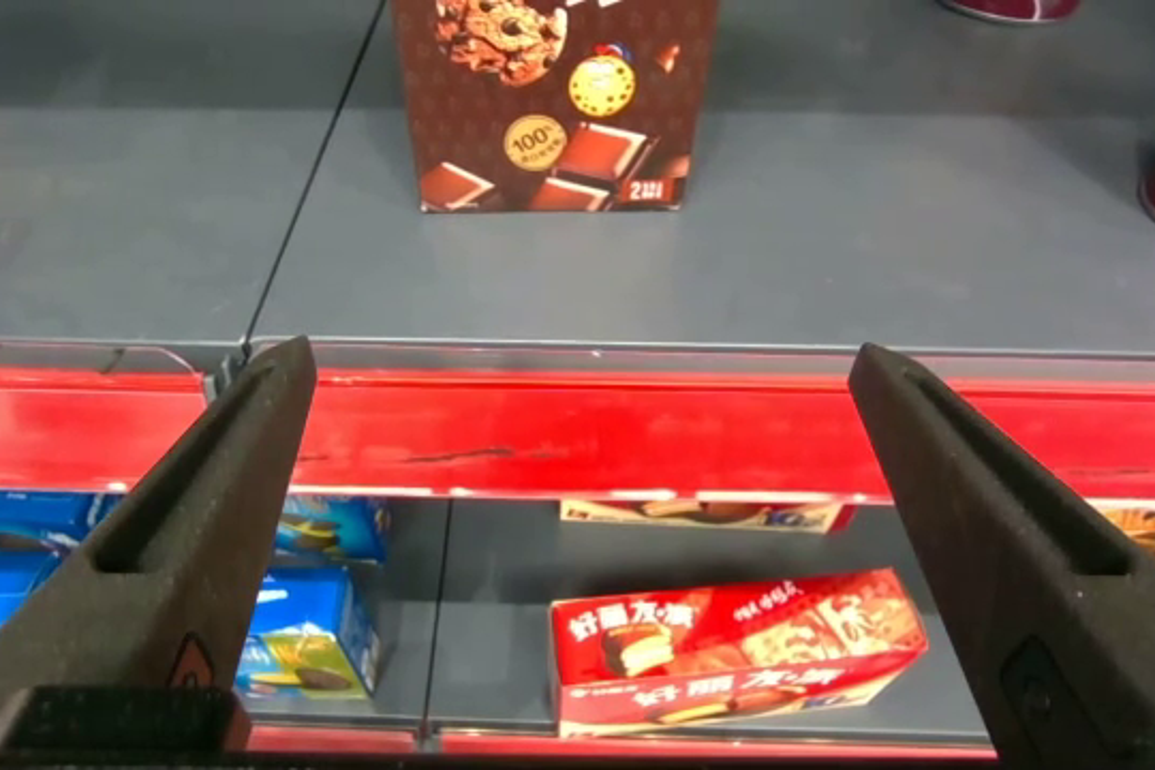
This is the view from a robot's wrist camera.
To be placed on the red shelf-edge strip, does the red snack box @ 734,640 have to go down or up in the frame?
a) down
b) up
b

Suppose the red shelf-edge strip doesn't move. Would the red snack box @ 734,640 have to travel farther from the camera or closer to the camera to reach it?
a) farther
b) closer
b

